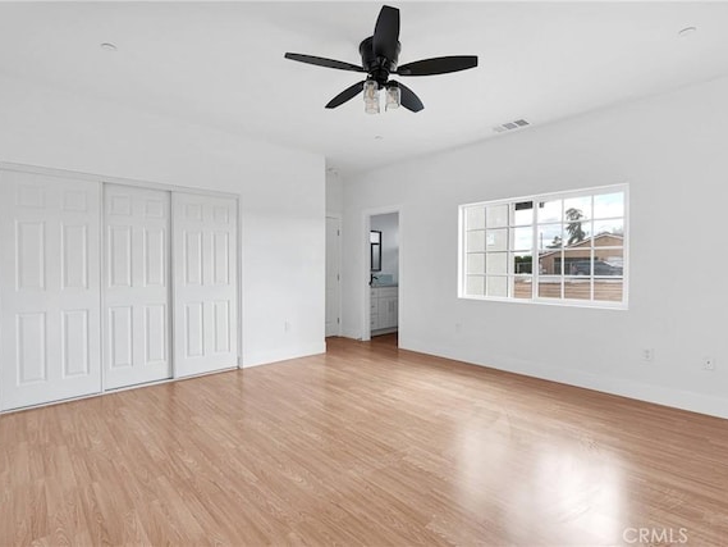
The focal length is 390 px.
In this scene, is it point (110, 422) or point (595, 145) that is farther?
point (595, 145)

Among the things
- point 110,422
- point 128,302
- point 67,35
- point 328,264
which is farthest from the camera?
point 328,264

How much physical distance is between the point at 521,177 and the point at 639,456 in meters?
3.04

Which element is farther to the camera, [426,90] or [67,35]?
[426,90]

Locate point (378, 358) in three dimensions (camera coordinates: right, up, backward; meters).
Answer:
(0.19, -1.16, -5.32)

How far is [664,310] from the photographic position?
11.8ft

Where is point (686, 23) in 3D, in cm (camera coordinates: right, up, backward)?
(204, 158, -251)

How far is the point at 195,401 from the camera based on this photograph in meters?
3.54

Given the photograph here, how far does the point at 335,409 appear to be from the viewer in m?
3.39

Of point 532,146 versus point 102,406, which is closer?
point 102,406

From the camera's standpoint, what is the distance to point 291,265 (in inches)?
205

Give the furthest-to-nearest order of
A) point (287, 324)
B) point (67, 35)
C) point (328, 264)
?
point (328, 264) → point (287, 324) → point (67, 35)

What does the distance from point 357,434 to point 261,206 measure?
3115mm

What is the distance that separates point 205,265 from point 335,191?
308cm

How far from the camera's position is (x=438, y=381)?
13.9ft

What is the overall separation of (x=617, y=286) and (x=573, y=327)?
1.90 ft

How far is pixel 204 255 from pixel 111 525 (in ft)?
9.75

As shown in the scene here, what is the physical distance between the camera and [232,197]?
4.63 meters

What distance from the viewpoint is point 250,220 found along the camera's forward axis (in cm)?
476

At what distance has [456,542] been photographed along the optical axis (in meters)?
1.77

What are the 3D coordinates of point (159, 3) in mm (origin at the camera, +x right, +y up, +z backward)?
(-1212, 1595, -2252)

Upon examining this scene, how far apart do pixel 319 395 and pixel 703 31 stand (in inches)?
158

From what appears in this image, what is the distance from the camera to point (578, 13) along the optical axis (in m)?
2.40
